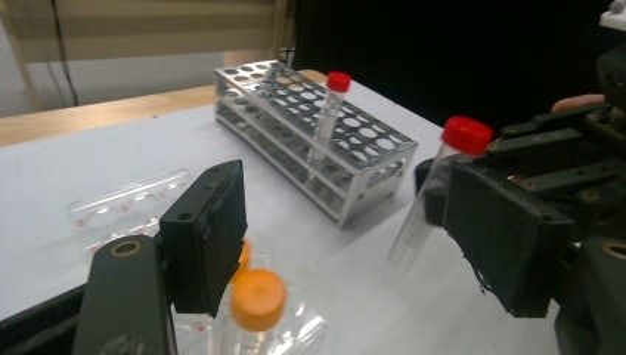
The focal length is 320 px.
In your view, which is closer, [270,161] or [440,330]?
[440,330]

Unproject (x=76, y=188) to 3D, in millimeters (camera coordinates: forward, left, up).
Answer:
(302, 225, -10)

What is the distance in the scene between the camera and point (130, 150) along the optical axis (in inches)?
14.19

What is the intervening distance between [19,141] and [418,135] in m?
0.533

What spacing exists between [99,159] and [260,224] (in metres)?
0.191

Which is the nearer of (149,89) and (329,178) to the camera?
(329,178)

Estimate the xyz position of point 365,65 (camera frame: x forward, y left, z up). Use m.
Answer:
(1.392, -0.227, 0.486)

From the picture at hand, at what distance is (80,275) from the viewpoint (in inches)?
9.29

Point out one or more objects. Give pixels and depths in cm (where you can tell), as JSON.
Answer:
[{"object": "metal rack", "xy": [318, 124], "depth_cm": 30.9}, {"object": "held red-capped tube", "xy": [445, 178]}, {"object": "orange cap", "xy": [259, 301], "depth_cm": 11.6}]

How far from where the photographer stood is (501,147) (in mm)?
185

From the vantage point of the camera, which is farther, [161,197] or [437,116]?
[437,116]

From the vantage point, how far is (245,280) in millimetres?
121

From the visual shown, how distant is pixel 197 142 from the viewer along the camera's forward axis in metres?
0.395

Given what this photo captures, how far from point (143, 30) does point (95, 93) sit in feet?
2.595

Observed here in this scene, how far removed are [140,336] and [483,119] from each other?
46.89 inches

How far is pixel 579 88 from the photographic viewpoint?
0.845m

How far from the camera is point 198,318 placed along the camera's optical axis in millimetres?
159

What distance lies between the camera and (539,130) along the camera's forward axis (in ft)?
0.622
